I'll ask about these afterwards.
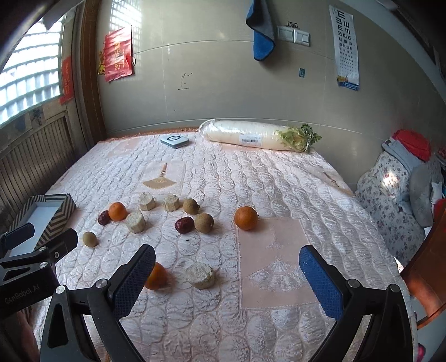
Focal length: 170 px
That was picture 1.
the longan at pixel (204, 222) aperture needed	1.0 in
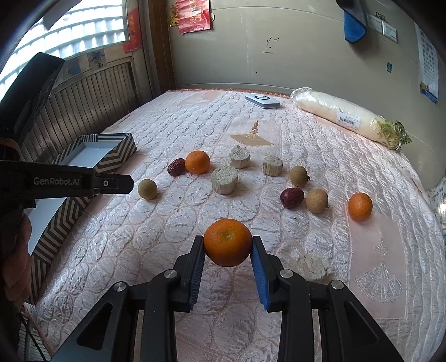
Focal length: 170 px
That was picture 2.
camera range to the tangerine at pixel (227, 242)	4.1 in
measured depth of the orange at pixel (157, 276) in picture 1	6.4 in
